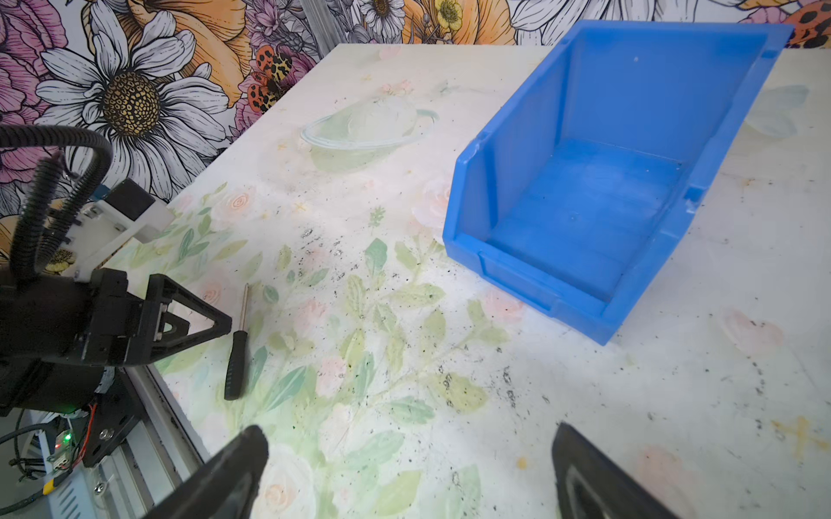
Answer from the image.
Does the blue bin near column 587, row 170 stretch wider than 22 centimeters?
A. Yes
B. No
B
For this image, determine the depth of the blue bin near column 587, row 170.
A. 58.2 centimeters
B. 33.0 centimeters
B
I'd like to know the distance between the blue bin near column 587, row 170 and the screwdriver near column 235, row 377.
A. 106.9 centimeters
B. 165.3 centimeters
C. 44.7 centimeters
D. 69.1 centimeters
C
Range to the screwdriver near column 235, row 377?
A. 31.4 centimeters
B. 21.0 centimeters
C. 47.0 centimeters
A
